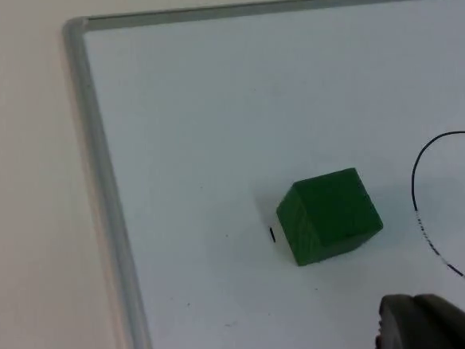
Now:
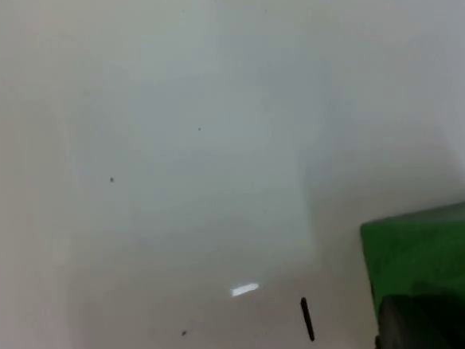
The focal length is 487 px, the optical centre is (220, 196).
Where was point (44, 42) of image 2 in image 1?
[174, 149]
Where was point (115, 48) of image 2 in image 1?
[197, 150]
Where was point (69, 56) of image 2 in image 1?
[182, 153]
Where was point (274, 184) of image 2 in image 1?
[257, 193]
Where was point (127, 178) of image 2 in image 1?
[202, 190]
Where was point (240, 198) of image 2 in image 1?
[244, 198]
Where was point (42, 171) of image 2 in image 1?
[174, 187]
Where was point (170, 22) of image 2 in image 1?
[216, 141]
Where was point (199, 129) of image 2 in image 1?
[227, 175]
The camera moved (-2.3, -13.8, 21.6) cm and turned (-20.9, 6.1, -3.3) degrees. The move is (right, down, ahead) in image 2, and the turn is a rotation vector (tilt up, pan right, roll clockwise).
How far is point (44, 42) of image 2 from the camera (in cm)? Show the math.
Same point in image 1: (174, 149)
Lens distortion: small
Corrected for the turn = (174, 149) rotated by (20.9, -6.1, 3.3) degrees = (121, -53)
Shift in y = -53 − 42 = -95 px
Pixels from centre = -53 − 196 = -249 px
Depth = (focal length × move down − pixels from centre × move ahead) / shift = (487 × (-13.8) − (-249) × 21.6) / (-95) = (-6720.6 − (-5378.4)) / (-95) = -1342.2 / (-95) = 14.1 cm
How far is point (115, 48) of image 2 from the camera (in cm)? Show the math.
Same point in image 1: (197, 150)
Lens distortion: small
Corrected for the turn = (197, 150) rotated by (20.9, -6.1, 3.3) degrees = (147, -50)
Shift in y = -50 − 48 = -98 px
Pixels from centre = -50 − 196 = -246 px
Depth = (focal length × move down − pixels from centre × move ahead) / shift = (487 × (-13.8) − (-246) × 21.6) / (-98) = (-6720.6 − (-5313.6)) / (-98) = -1407 / (-98) = 14.4 cm
